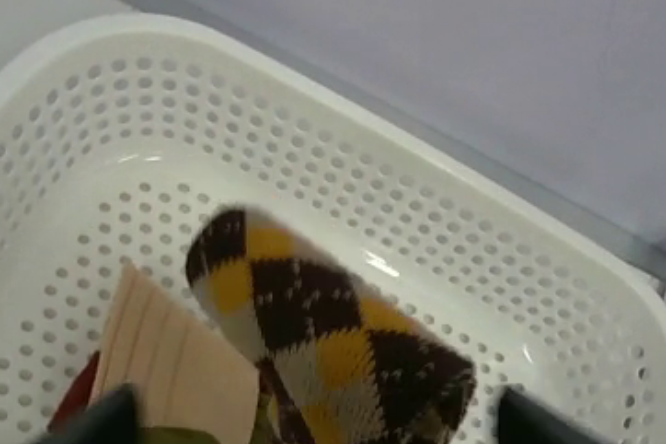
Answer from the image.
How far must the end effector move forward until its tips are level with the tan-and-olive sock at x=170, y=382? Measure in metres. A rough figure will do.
0.11 metres from the fingertips.

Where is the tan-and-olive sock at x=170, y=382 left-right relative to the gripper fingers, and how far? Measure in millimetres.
Looks like 70 millimetres left.

